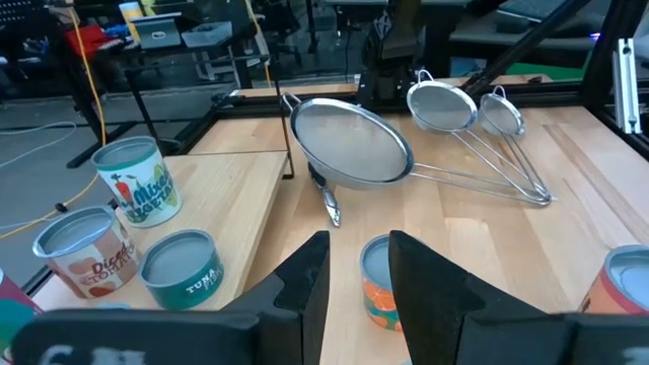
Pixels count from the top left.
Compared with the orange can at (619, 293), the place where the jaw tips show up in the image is higher.
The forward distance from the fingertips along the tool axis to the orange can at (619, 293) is 7.8 centimeters.
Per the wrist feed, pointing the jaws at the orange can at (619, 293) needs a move down.
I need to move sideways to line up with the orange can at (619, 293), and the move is 17.8 centimeters right.
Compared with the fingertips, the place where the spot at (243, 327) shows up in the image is lower.
